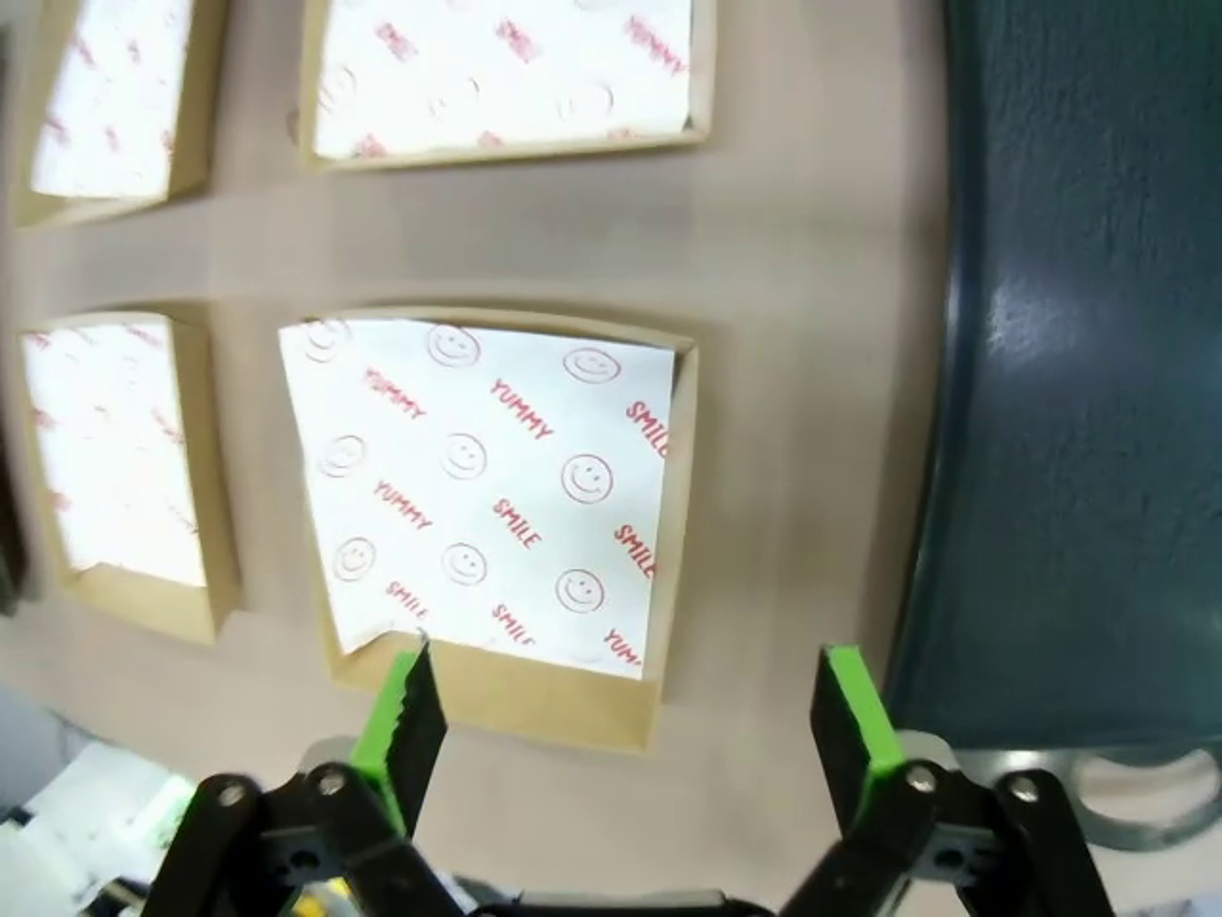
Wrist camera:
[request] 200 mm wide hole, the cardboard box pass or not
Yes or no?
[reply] Yes
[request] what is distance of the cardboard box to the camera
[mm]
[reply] 240
